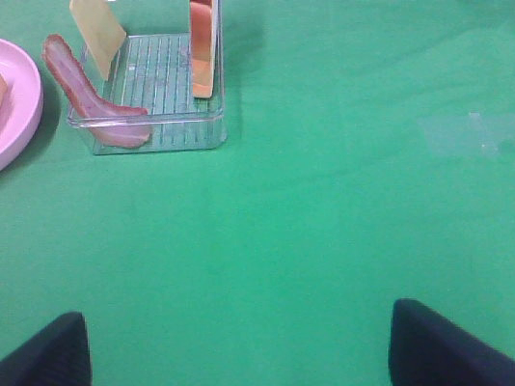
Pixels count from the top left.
<question>What lateral correction lines the TCP up with the yellow cheese slice at 103,34? Roughly is fine. Tell me briefly.</question>
<answer>About 12 cm left, I think.</answer>
<question>Could you work out how far sideways the hand needs to shift to line up with the bacon strip at 67,71? Roughly is fine. Tell me briefly.</question>
<answer>Maybe 13 cm left.</answer>
